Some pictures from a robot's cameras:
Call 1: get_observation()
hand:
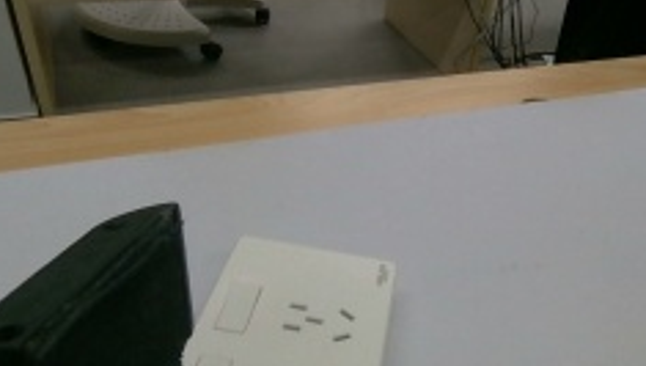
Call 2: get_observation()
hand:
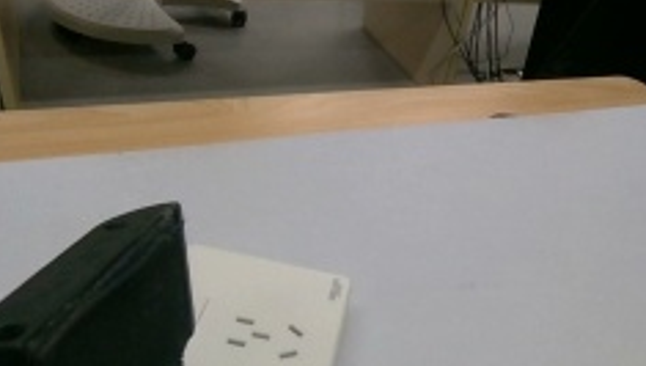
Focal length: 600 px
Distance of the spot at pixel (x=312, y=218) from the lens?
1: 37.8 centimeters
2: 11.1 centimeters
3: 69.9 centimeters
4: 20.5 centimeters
1
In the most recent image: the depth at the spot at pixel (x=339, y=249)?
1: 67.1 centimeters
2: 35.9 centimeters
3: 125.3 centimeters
2
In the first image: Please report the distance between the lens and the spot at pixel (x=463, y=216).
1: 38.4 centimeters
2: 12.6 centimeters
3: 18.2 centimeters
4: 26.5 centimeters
1
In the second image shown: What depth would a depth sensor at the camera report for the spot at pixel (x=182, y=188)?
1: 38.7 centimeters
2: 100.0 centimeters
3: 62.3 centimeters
1
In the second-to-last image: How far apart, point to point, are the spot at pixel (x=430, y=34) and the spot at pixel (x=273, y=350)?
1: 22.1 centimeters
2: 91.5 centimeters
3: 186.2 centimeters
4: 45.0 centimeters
3
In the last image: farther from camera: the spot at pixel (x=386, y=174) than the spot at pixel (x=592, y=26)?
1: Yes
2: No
2
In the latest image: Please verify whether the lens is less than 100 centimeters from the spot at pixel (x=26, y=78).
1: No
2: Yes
1
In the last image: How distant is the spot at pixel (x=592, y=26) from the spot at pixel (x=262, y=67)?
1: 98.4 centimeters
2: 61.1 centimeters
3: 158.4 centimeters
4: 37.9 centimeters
1
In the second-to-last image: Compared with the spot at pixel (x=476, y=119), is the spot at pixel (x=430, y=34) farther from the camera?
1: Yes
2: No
1
